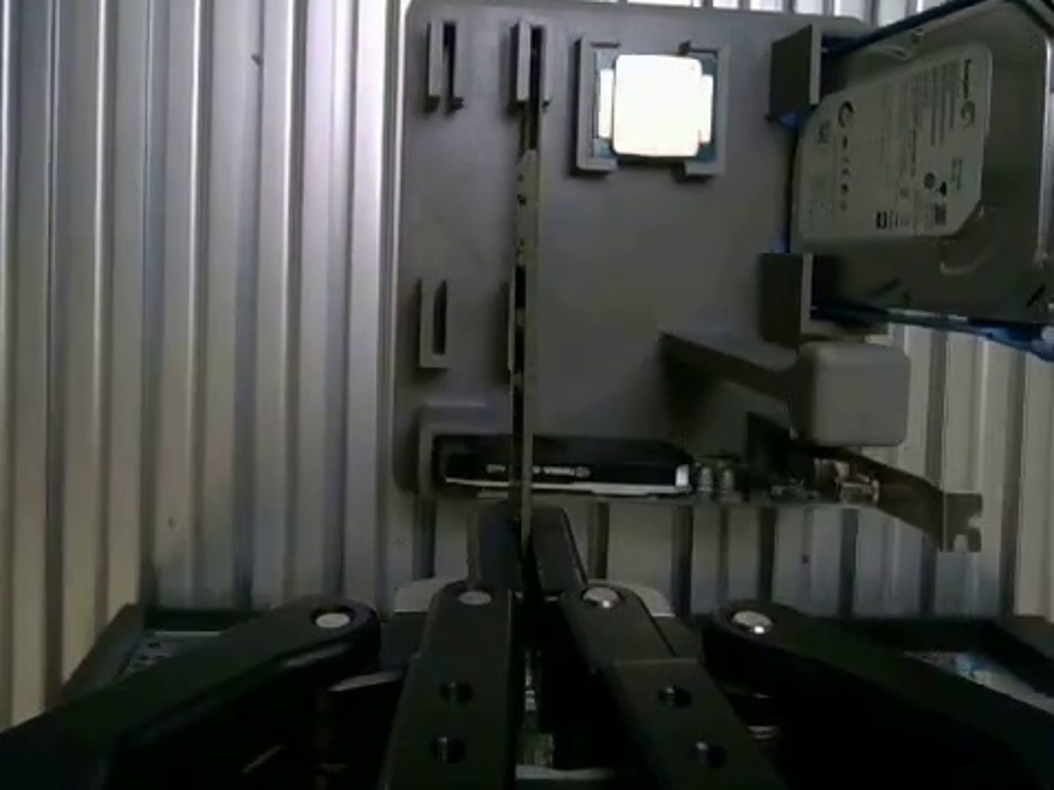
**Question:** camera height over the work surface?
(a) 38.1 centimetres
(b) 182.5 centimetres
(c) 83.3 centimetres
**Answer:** (a) 38.1 centimetres

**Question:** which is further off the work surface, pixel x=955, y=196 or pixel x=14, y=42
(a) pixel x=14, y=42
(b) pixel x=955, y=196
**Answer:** (b) pixel x=955, y=196

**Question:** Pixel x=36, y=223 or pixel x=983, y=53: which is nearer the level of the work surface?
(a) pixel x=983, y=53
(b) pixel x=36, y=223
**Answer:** (b) pixel x=36, y=223

